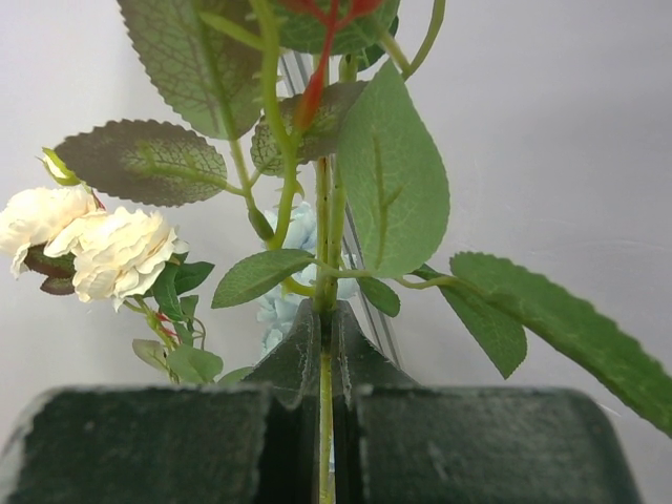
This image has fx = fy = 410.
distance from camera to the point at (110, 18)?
From the viewpoint of this photo, the point at (110, 18) is 42.7 centimeters away.
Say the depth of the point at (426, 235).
Measured from the camera, the point at (426, 235) is 10.1 centimeters away.
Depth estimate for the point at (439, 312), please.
From the viewpoint of this photo, the point at (439, 312) is 59.2 centimeters away.
